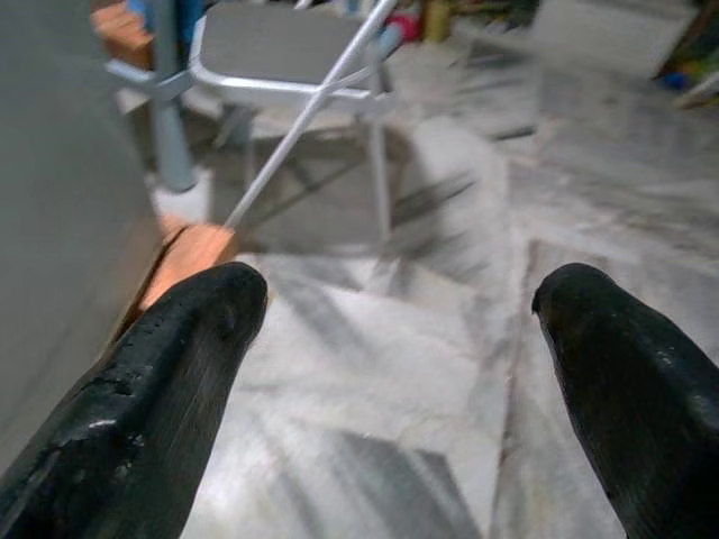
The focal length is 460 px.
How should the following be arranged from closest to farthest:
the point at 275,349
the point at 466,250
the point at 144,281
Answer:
the point at 144,281 < the point at 275,349 < the point at 466,250

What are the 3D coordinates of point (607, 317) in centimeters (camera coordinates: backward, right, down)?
(-7.7, 4.2, 0.9)

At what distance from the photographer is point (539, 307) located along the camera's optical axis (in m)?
0.11

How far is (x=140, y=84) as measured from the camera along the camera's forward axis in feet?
3.19

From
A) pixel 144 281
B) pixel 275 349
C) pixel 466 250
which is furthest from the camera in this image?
pixel 466 250

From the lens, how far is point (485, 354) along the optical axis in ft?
3.10

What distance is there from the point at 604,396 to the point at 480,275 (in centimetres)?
103.4

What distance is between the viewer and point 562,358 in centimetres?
9.2

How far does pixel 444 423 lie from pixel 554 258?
1.808ft

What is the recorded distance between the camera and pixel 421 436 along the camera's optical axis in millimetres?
826

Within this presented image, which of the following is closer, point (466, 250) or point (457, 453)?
point (457, 453)

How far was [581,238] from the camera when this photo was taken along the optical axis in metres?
1.22

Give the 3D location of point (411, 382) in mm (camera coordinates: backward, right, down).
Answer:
(-887, 103, 229)

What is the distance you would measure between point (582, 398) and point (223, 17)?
103.7 centimetres

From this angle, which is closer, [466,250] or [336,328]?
[336,328]

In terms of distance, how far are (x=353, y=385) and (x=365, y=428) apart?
0.272 ft

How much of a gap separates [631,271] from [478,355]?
0.53 m

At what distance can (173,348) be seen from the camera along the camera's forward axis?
6.6 centimetres

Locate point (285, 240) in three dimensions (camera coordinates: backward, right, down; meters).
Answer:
(-1.078, -0.172, -0.056)

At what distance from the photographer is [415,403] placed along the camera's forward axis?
86.2cm

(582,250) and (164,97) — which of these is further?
(582,250)

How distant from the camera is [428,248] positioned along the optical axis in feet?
3.67

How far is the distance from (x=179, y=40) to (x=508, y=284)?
898mm
